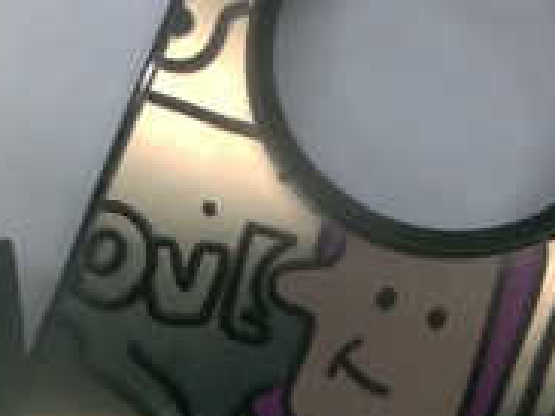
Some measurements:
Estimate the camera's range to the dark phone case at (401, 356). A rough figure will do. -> 87 mm.
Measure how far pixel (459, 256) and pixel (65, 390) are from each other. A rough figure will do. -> 56 mm.
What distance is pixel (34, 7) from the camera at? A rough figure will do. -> 105 mm.
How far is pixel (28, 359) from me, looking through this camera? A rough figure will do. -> 88 mm.
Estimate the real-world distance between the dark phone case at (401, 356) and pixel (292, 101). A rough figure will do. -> 41 mm.
